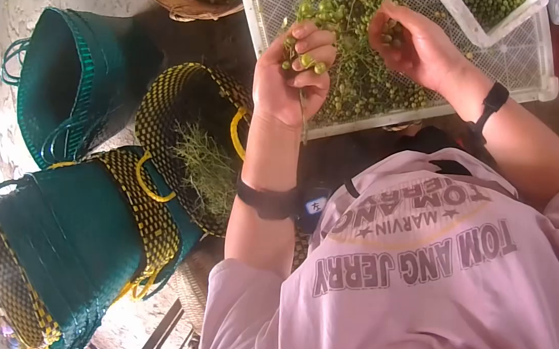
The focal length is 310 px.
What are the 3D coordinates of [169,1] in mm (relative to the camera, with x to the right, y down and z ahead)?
(-410, -572, 915)

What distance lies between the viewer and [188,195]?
130.5 centimetres

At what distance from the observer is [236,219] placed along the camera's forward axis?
0.400 metres

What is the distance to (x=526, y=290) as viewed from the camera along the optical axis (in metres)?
0.146

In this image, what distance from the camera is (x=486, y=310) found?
0.160 m

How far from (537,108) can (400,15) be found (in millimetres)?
1196

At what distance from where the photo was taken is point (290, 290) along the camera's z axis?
0.250 m

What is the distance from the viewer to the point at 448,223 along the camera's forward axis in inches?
8.37

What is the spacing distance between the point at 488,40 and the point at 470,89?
42.6cm

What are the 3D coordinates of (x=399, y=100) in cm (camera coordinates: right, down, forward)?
(31.9, -19.9, 77.9)

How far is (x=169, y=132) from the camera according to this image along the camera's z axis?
1.369 metres

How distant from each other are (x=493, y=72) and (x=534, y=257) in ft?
2.394

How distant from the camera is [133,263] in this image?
1.050 meters

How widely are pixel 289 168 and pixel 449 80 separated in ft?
0.718

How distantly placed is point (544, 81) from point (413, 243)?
0.789m

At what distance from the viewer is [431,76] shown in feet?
1.072

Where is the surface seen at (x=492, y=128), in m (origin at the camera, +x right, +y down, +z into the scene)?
(0.241, -0.049, 0.295)
